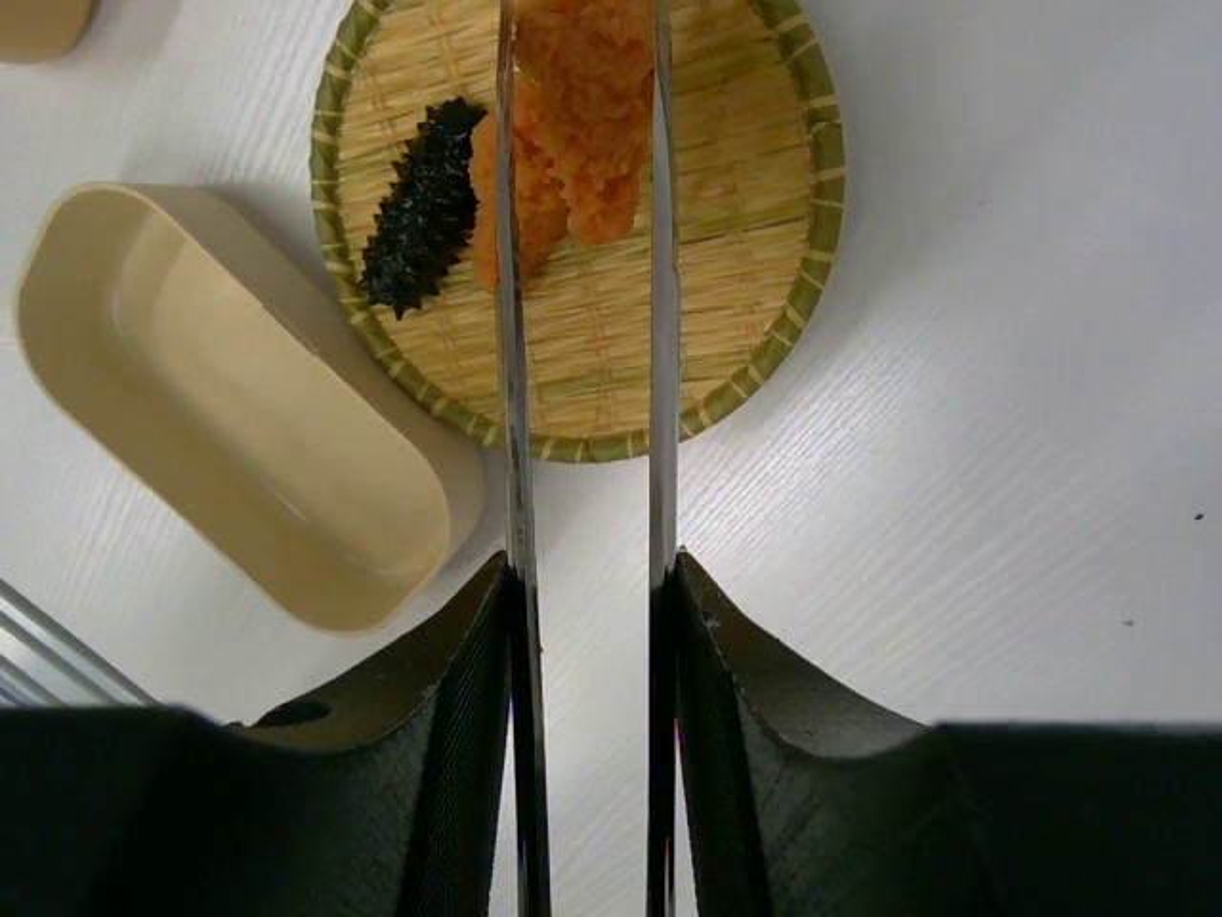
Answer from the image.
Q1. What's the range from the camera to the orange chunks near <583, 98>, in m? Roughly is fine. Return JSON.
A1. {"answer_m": 0.20}

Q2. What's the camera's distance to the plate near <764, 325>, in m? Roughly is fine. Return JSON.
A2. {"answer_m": 0.24}

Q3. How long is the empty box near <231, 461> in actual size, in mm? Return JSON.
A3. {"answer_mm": 192}

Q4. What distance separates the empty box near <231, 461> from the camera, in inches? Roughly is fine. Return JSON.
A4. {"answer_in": 13}

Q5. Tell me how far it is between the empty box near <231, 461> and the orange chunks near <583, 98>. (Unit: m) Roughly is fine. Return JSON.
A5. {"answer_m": 0.23}

